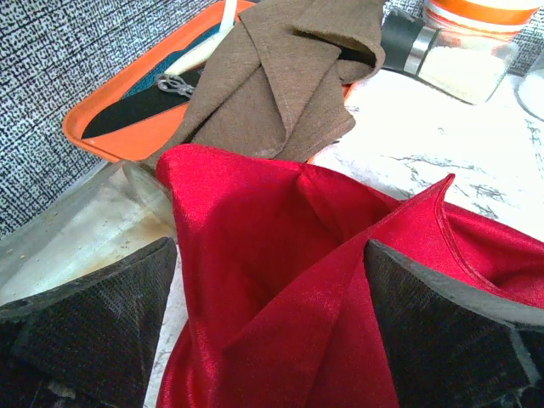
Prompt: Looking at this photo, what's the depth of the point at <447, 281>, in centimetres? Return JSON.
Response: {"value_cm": 9.4}

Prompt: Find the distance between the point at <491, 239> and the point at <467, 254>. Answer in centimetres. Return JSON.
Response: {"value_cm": 1.7}

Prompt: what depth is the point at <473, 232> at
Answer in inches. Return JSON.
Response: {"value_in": 8.3}

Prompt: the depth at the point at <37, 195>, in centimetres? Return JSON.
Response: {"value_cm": 29.8}

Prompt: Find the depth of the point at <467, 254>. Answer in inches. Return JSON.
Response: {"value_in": 8.5}

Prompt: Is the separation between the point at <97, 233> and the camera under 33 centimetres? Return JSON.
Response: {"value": true}

